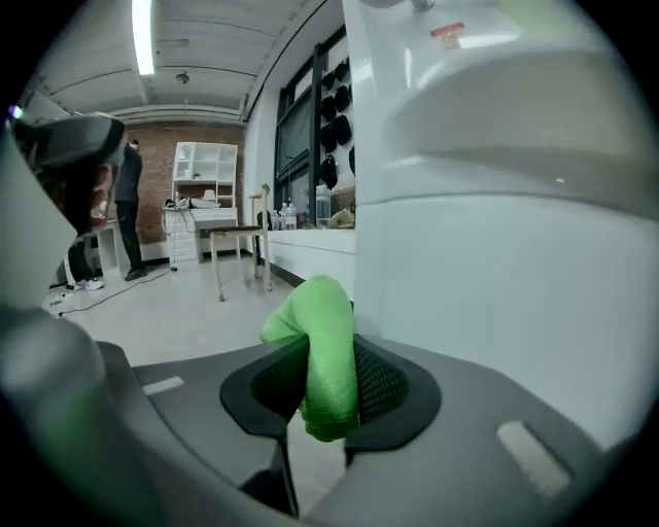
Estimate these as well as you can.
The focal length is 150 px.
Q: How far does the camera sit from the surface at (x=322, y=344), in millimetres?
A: Roughly 90 millimetres.
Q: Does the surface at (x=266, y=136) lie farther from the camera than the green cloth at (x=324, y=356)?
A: Yes.
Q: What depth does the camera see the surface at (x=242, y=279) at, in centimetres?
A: Roughly 117.6 centimetres.
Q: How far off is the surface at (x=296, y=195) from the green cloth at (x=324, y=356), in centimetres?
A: Roughly 177.4 centimetres.
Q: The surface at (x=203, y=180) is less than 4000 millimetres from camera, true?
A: Yes.
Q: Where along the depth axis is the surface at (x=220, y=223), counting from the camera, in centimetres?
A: Roughly 190.8 centimetres.
